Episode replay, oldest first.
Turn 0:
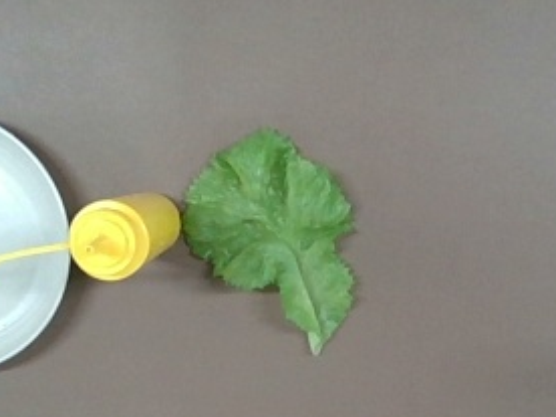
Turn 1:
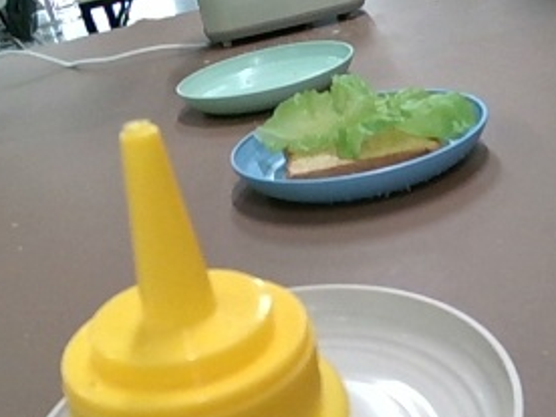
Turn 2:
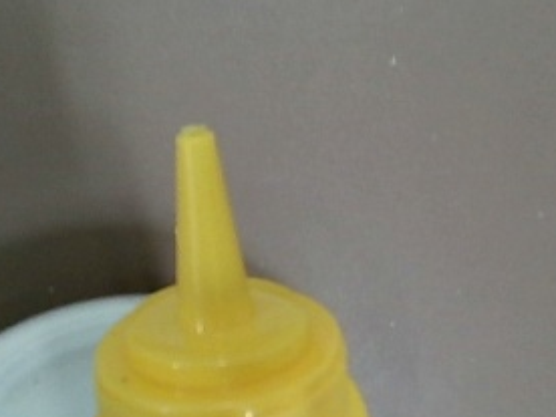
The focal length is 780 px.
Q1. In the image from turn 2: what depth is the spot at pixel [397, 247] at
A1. about 33.1 cm

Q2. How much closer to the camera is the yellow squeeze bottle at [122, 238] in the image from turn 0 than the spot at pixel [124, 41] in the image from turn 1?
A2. 101.9 cm

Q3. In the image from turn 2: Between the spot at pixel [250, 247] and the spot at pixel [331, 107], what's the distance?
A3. about 6.4 cm

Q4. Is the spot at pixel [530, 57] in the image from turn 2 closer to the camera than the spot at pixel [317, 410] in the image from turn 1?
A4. no

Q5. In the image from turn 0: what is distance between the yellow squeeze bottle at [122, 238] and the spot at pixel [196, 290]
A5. about 16.3 cm

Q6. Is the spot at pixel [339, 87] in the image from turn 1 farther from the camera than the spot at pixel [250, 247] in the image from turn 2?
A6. yes

